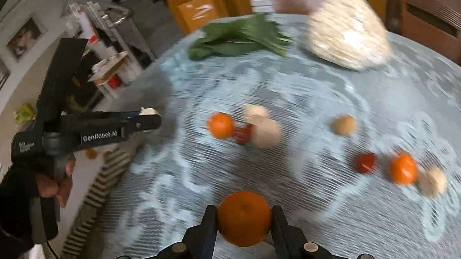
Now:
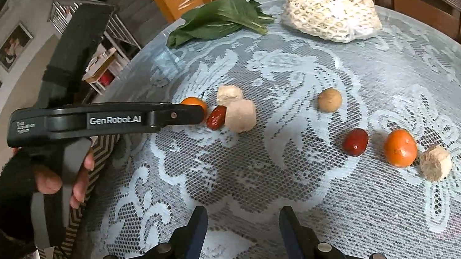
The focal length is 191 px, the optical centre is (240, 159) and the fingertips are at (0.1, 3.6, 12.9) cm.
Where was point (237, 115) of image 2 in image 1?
[263, 133]
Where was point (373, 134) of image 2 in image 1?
[380, 156]
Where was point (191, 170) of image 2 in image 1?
[217, 181]
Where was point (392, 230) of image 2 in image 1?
[395, 239]
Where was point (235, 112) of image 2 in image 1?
[261, 130]
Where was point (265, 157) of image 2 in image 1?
[287, 173]
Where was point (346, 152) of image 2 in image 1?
[357, 171]
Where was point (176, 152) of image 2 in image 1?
[202, 162]
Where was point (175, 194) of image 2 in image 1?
[201, 202]
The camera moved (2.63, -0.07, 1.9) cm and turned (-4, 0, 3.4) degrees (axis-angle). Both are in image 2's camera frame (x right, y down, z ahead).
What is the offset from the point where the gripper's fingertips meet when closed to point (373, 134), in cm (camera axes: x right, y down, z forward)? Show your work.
In image 1: (380, 156)
Lens distortion: too large to triangulate
Depth by eye ≈ 15.5 cm
Right of the camera ≈ 13.3 cm
Down from the camera ≈ -2.5 cm
From the fingertips = (right, down, depth) − fingertips = (13.3, -2.5, 15.5) − (0.1, 3.6, 12.9) = (13.2, -6.1, 2.6) cm
Is that point where the fingertips would close? no
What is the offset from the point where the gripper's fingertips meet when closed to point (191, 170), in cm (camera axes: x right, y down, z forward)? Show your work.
In image 1: (217, 181)
Lens distortion: small
With the camera's turn undone = (217, 181) rotated by (4, 0, -3.4) degrees = (218, 169)
Shift in x = 218 − 191 = 27 px
Pixels from centre = 218 − 240 = -22 px
Depth = (focal length × move right − pixels from centre × move ahead) ÷ shift = (191 × 2.63 − (-22) × 1.9) ÷ 27 = (502.33 − (-41.8)) ÷ 27 = 544.13 ÷ 27 = 20.2 cm
Right of the camera = (x − centre x) × depth ÷ focal length = (191 − 240) × 20.2 ÷ 191 = -5.2 cm
Down from the camera = (y − centre y) × depth ÷ focal length = (170 − 159) × 20.2 ÷ 191 = 1.2 cm
From the fingertips = (right, down, depth) − fingertips = (-5.2, 1.2, 20.2) − (0.1, 3.6, 12.9) = (-5.3, -2.4, 7.3) cm
Is that point where the fingertips would close? no
